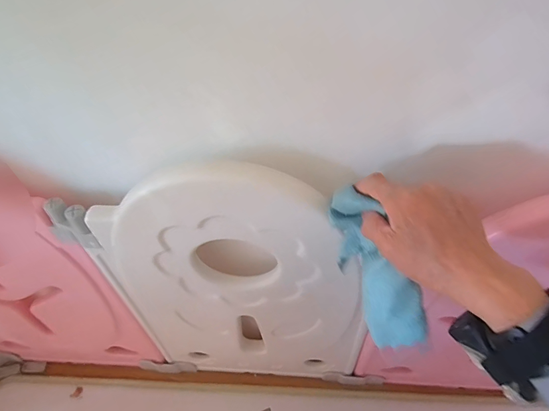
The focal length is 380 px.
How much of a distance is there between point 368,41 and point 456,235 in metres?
0.239

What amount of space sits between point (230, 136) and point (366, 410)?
2.156ft

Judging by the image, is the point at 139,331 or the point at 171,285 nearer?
the point at 171,285

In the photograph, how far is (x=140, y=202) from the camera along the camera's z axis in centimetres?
40.6

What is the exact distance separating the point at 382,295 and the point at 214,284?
0.269 m

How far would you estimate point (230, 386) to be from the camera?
80.2 cm

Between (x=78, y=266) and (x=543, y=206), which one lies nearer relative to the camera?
(x=543, y=206)

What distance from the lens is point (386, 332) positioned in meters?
0.354

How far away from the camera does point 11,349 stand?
2.683 ft

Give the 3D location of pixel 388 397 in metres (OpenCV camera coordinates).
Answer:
(0.238, 0.399, 0.777)

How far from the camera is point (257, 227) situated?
0.430 m

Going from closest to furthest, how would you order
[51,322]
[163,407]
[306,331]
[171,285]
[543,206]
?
[543,206], [171,285], [306,331], [51,322], [163,407]

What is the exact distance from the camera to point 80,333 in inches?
28.90

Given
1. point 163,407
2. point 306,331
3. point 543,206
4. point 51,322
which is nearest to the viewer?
point 543,206

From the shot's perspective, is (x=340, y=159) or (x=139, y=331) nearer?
(x=340, y=159)

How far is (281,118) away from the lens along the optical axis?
42.3 cm

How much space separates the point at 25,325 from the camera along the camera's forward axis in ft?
2.387

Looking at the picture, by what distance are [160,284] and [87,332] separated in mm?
307

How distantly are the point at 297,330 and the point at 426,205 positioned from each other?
39.5cm

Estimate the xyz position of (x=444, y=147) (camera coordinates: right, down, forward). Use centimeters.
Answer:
(18.6, -6.4, 40.6)

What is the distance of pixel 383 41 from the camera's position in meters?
0.411

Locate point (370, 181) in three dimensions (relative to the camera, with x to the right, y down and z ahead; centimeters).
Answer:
(9.0, -2.2, 35.0)

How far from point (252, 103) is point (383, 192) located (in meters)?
0.183
